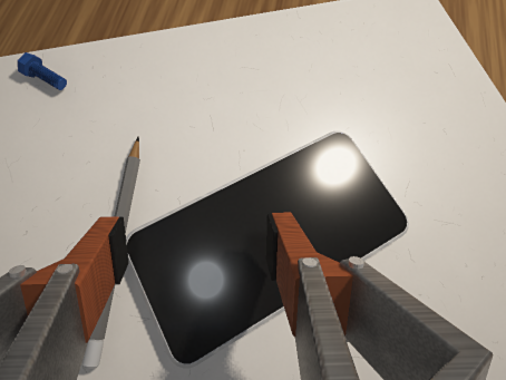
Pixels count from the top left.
How far do the fingertips need to slide left or right to match up with the bolt?

I need to move sideways to line up with the bolt, and the move is 9.6 cm to the left.

Operator question: how far should I jog the arm left/right and up/down to center on the phone?

To center the phone on the tool axis, the gripper moves 1.3 cm to the right and 1.2 cm down.

How far sideways must you move the gripper to be aligned with the pencil?

The off-center distance of the pencil from the gripper centerline is 4.0 cm to the left.

